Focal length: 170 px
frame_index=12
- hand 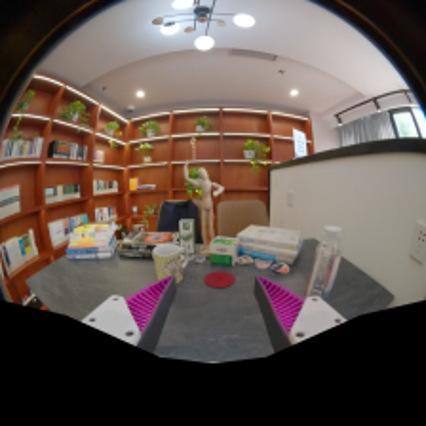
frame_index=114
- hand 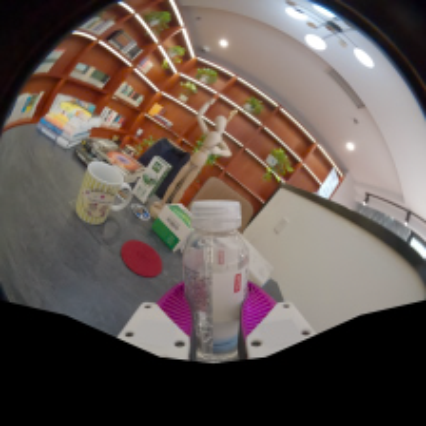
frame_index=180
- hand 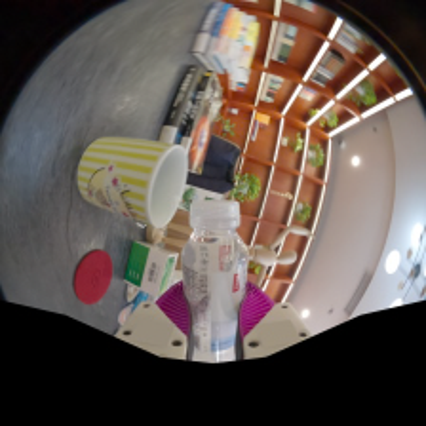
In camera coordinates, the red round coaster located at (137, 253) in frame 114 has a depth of 0.9 ft.
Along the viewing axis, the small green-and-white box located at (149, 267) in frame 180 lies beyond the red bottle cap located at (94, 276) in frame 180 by 0.3 ft.
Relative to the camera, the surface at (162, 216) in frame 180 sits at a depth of 0.5 ft.
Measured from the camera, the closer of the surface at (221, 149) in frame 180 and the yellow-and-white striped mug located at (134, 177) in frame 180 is the yellow-and-white striped mug located at (134, 177) in frame 180.
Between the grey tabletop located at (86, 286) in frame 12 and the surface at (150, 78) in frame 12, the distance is 7.7 ft.
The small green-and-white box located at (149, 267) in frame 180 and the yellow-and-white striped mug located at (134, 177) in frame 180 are 0.7 ft apart.
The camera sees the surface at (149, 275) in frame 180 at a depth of 0.8 ft.
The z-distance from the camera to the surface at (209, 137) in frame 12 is 8.2 ft.
